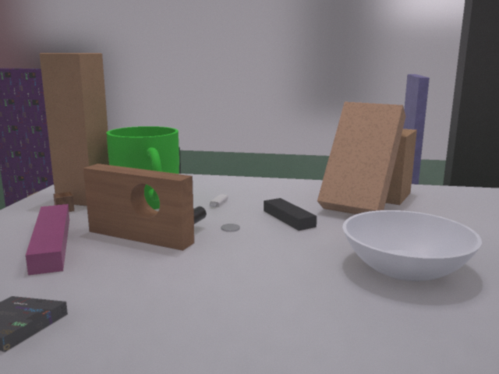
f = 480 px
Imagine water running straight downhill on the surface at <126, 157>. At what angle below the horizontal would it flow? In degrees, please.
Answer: 89°
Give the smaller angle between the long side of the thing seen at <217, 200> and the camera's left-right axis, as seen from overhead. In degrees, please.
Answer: 71°
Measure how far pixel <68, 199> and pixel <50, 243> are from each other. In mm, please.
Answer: 149 millimetres
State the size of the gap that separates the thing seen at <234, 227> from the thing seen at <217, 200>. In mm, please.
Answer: 61 millimetres
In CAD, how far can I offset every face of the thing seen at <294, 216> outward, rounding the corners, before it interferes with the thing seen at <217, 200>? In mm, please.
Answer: 57 millimetres
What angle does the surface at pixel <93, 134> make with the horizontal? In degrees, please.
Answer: 90°
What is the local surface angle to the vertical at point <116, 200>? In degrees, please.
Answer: 0°
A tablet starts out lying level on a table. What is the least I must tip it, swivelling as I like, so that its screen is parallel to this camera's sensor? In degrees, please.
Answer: 74°
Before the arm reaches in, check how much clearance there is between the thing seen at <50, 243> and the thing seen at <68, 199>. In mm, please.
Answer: 27 millimetres
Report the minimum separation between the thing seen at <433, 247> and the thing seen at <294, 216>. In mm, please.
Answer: 67 millimetres
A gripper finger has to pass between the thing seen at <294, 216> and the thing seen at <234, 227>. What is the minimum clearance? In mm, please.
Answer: 51 millimetres
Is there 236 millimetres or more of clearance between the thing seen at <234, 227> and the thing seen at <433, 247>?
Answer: No
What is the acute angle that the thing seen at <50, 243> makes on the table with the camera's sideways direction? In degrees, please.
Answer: 72°
